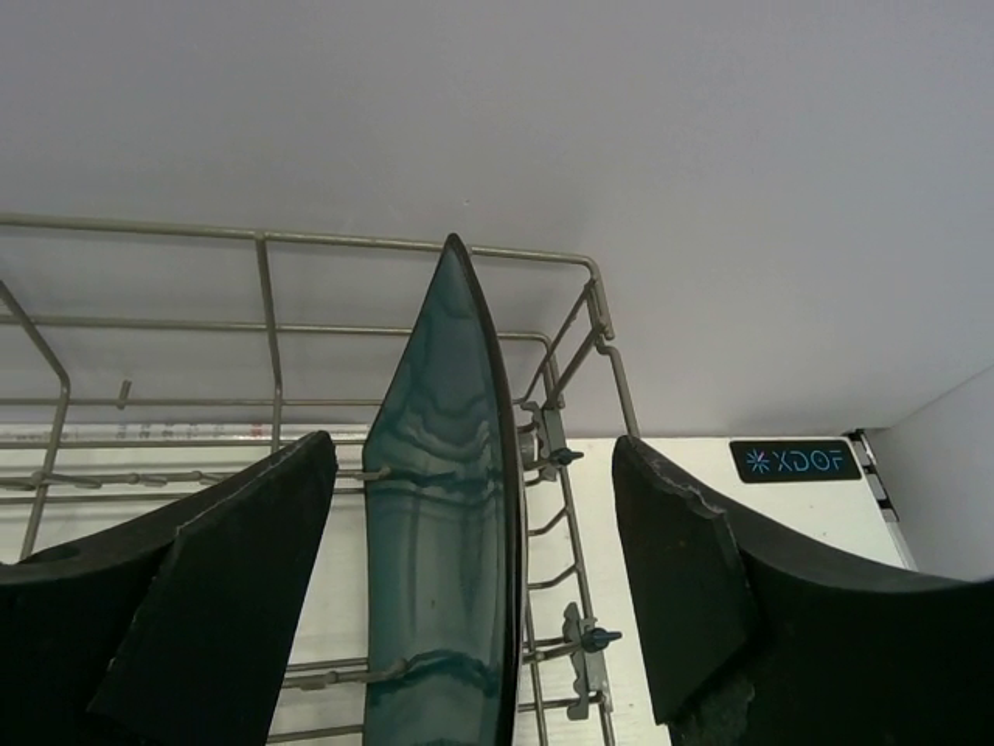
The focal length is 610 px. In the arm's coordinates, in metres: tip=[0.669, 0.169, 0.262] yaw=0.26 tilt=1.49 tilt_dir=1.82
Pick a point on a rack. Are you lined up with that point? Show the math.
Rack: pixel (39, 488)
Where the gripper would land, going straight down: (458, 489)
Error right in the picture ~ -0.188 m
Error up in the picture ~ 0.050 m
Picture right, in the arm's axes = (cos(yaw), sin(yaw)) = (cos(0.26), sin(0.26)) = (0.966, 0.257)
Picture up, in the arm's axes = (-sin(yaw), cos(yaw)) = (-0.257, 0.966)
Move = error right * picture right + error up * picture up = -0.188 * (0.966, 0.257) + 0.050 * (-0.257, 0.966) = (-0.194, 0.000) m
Target = tip + move = (0.669, 0.169) + (-0.194, 0.000) = (0.475, 0.169) m
Distance to move = sqrt((-0.194)**2 + 0.000**2) = 0.194 m
Lined up (within 0.02 m)? 0.194 >= 0.02, so no
